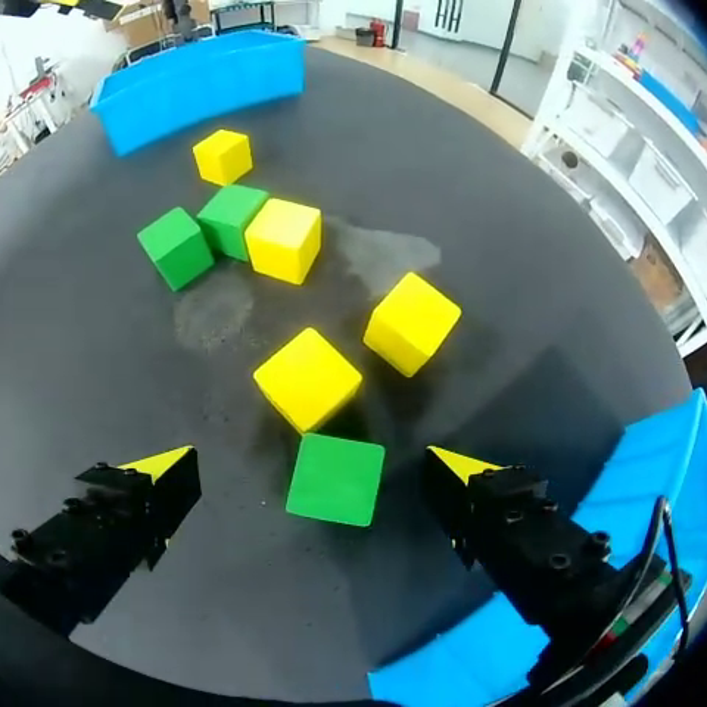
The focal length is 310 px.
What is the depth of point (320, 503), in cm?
9.3
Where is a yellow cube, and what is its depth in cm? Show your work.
Pixel: (307, 379)
Endpoints: (277, 410), (337, 350)
Apparent size = √((337 − 277)² + (410 − 350)²) = 85 px
Physical size ≈ 3.1 cm
Distance from the camera = focal length × physical size / apparent size = 310 × 3.1 / 85 = 11.3 cm
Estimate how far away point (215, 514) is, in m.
0.118
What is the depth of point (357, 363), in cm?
14.6
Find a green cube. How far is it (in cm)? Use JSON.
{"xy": [335, 479], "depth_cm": 9.6}
